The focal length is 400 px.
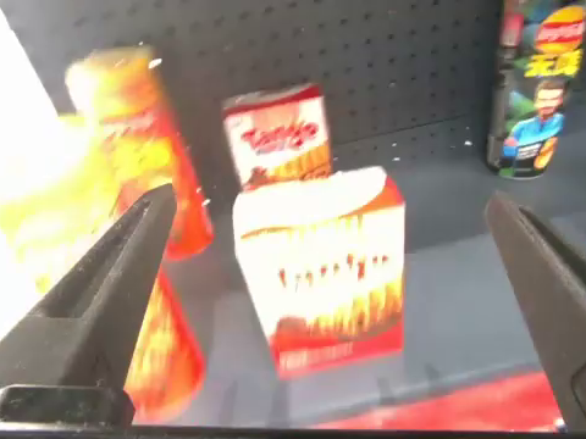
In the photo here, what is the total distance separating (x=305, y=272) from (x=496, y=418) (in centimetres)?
17.6

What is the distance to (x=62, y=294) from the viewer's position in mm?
78

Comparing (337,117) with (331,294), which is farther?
(337,117)

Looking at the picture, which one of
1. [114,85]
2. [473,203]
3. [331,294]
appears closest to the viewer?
[331,294]

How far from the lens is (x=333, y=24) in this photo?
0.41m

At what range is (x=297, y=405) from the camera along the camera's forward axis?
0.28 meters

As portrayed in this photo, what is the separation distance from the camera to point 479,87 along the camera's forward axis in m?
0.47

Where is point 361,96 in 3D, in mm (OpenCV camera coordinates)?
(79, -140, 454)

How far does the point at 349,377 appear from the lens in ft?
0.96

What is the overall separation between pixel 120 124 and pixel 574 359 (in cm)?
36.3

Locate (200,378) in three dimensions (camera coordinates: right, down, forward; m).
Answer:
(-0.071, 0.123, 0.307)

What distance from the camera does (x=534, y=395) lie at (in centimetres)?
27.3

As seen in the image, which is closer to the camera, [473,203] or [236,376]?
[236,376]

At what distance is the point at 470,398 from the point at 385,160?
305 millimetres

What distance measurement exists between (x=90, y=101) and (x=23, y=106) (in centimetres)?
12.7

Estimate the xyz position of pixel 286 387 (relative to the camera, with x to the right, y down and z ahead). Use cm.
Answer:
(-0.5, 12.5, 29.4)

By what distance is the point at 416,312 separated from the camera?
332mm

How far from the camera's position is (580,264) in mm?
86

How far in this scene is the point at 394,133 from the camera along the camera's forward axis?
48.5cm

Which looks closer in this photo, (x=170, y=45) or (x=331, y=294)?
(x=331, y=294)

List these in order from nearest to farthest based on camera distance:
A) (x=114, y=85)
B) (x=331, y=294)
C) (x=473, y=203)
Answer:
(x=331, y=294) < (x=114, y=85) < (x=473, y=203)

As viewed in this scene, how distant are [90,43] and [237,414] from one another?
0.36 meters

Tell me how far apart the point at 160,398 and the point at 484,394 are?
8.91 inches
